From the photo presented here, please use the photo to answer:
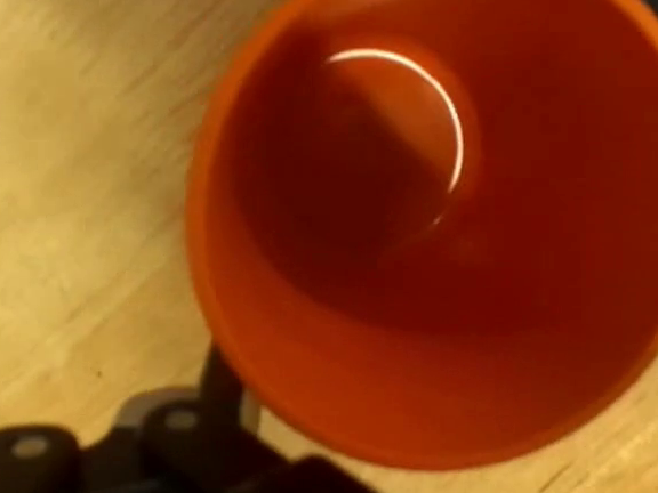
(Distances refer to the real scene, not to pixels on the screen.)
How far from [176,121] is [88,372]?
0.066 metres

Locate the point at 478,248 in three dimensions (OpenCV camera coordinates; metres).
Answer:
(0.033, 0.000, 0.185)

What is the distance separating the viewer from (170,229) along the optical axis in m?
0.201

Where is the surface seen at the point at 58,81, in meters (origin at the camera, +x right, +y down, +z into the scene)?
(-0.061, -0.037, 0.189)

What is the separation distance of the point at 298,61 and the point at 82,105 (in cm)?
5.0

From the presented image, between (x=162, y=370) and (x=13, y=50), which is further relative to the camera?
(x=162, y=370)

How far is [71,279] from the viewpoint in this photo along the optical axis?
20.0cm

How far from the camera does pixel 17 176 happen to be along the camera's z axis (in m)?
0.193

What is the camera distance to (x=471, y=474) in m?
0.228

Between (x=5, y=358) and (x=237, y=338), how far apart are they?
10.4 centimetres

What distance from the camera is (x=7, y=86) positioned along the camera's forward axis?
0.188 meters

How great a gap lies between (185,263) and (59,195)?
33 mm

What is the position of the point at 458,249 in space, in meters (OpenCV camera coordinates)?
(0.029, 0.001, 0.190)

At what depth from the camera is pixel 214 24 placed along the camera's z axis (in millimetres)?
190

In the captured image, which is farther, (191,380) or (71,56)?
(191,380)

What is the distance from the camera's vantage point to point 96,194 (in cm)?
19.6

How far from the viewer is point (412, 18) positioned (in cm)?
17.3

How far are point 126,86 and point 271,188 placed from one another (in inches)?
1.60

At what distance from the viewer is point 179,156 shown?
0.197 meters
